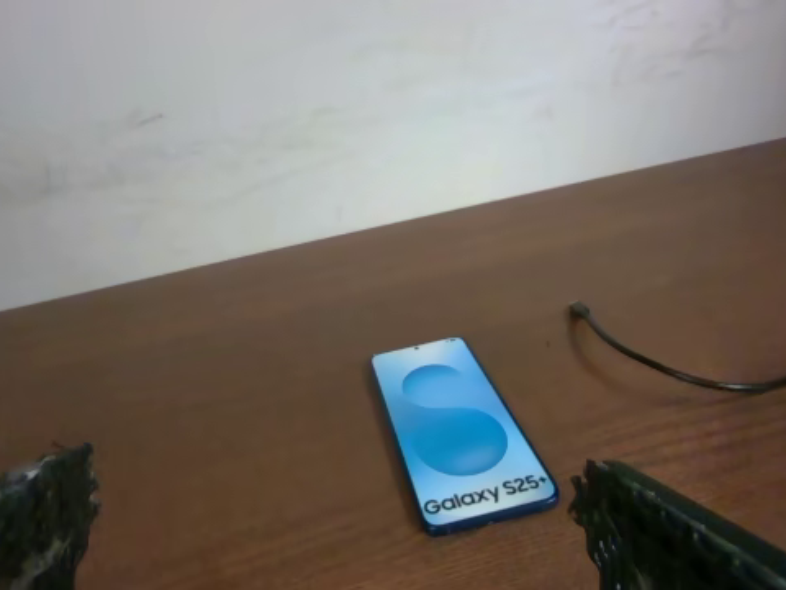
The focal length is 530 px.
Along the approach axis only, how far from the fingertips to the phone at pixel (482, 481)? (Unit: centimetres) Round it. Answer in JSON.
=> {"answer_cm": 15}
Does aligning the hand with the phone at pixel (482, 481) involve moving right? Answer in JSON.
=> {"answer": true}
